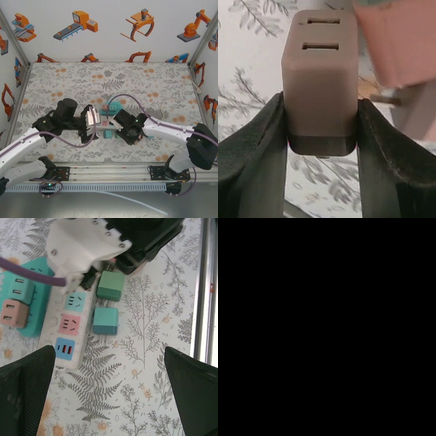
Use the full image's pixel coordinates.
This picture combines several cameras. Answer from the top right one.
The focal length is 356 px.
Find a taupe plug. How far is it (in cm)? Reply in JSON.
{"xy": [320, 68], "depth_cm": 11.9}
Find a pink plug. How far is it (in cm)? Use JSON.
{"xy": [411, 32], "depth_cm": 13.9}
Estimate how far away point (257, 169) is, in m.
0.074
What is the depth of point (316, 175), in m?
0.235
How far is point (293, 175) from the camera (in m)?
0.234
